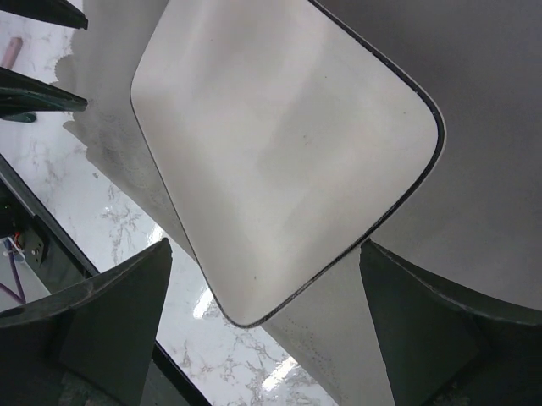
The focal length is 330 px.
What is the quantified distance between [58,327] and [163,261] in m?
0.07

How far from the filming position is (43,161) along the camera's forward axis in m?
0.49

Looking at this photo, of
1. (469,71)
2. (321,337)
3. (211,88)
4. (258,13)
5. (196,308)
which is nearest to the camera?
(469,71)

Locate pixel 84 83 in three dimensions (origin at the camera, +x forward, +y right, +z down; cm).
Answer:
(36.6, -20.7, -13.5)

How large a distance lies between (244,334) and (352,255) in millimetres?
168

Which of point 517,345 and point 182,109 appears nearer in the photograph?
point 517,345

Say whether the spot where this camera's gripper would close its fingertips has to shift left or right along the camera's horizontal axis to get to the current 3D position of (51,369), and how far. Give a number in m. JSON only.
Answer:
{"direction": "left", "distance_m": 0.043}

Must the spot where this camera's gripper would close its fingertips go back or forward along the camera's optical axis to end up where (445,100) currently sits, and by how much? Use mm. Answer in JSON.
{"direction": "forward", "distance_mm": 51}

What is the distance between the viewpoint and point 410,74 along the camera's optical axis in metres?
0.21

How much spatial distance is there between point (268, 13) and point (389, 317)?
0.20 metres

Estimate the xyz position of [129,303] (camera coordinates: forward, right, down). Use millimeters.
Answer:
(104, -44, 31)

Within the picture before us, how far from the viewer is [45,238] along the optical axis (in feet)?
1.77

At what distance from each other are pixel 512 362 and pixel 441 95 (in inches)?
7.22

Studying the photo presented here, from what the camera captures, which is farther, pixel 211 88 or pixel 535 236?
pixel 211 88

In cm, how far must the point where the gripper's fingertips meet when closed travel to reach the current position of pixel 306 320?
17.0

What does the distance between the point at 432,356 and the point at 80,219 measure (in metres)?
0.50

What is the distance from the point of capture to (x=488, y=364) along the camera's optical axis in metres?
0.06

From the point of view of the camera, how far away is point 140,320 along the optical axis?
0.11 m

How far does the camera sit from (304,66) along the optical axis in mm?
210

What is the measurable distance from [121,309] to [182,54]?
23.7cm

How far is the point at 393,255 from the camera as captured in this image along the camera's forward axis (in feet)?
0.40

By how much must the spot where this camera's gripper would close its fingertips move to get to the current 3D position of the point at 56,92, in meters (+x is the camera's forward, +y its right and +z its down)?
(0.041, -0.122, -0.085)

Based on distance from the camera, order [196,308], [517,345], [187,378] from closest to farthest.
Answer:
[517,345]
[196,308]
[187,378]

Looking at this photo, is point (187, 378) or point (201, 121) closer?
point (201, 121)

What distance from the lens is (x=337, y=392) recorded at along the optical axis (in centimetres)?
28.9

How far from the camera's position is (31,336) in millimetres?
62

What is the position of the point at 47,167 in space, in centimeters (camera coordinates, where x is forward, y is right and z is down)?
(48.4, -32.7, -5.3)
